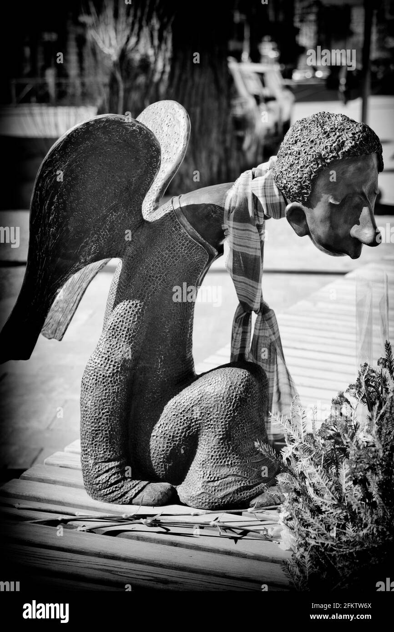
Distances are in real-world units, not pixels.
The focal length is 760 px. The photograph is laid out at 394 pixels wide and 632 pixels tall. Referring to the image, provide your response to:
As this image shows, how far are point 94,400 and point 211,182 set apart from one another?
705cm

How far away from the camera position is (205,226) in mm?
2568

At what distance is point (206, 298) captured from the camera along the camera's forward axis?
20.1ft

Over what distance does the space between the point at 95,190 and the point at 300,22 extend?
11.4 meters

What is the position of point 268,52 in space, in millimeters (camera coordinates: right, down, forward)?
(1146, -4216, 12156)

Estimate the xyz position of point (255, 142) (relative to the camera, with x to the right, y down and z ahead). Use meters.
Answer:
(0.80, -2.35, 10.29)

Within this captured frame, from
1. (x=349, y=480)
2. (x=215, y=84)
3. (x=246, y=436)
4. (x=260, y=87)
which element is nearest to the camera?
(x=349, y=480)

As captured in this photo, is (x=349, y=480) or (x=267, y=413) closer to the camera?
(x=349, y=480)

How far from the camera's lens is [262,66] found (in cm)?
1152

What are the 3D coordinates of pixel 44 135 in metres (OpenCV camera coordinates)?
(-2.00, -2.37, 9.98)

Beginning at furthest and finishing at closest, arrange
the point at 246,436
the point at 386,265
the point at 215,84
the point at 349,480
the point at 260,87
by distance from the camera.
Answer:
the point at 260,87 → the point at 215,84 → the point at 386,265 → the point at 246,436 → the point at 349,480

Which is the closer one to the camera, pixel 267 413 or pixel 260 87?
pixel 267 413

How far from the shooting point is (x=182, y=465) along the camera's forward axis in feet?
8.77

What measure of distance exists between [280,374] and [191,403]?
1.38 ft

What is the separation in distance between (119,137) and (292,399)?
116 centimetres

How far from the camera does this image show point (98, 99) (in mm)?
10281

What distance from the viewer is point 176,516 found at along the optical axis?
8.45 feet

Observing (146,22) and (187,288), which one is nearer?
(187,288)

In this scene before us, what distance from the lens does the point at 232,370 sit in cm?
261

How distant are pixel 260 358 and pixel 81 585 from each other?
1.02 m

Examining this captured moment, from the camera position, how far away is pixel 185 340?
2.68 meters

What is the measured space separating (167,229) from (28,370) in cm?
274

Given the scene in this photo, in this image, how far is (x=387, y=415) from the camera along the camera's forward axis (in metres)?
2.23
